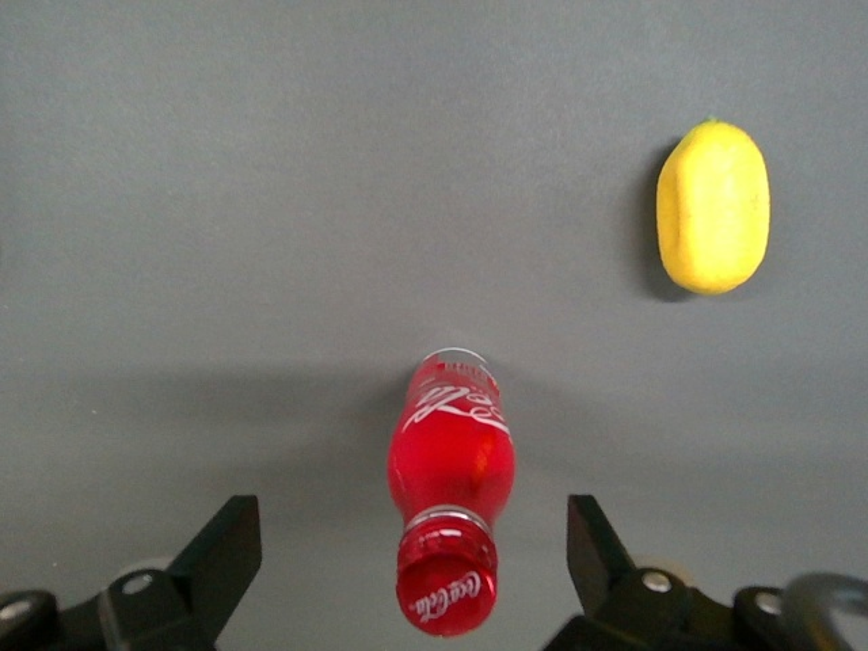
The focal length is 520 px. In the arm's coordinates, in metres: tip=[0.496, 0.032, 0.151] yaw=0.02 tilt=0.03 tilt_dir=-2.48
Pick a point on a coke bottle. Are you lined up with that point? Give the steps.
Coke bottle: at (450, 453)
Where the gripper would land: (407, 505)
Offset right in the image ≈ 0.013 m
Offset up in the image ≈ 0.007 m
Image right, in the arm's axes = (cos(yaw), sin(yaw)) = (cos(0.02), sin(0.02)) = (1.000, 0.020)
Image up, in the arm's axes = (-sin(yaw), cos(yaw)) = (-0.020, 1.000)
Move = offset right · image right + offset up · image up = 0.013 · (1.000, 0.020) + 0.007 · (-0.020, 1.000) = (0.013, 0.007) m
Target = tip + move = (0.496, 0.032) + (0.013, 0.007) = (0.509, 0.039) m
Distance to move = √(0.013² + 0.007²) = 0.015 m
Lined up (within 0.02 m)? 0.015 < 0.02, so yes
